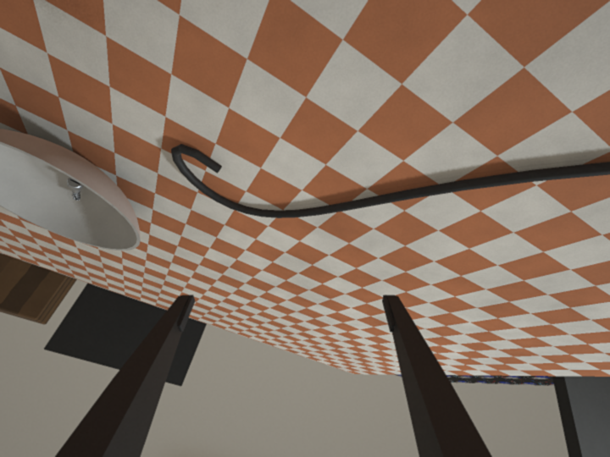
Measured in 3D, the distance from the bolt located at <74, 188> to the bowl located at <53, 198> is 0.06 meters.
Along the camera's viewing axis, the bolt located at <74, 188> is 0.26 meters out.
Depth comparison of the spot at <83, 267> and the bowl located at <53, 198>: the farther is the spot at <83, 267>.
Relative to the camera, the spot at <528, 121> sits at a depth of 0.14 meters.
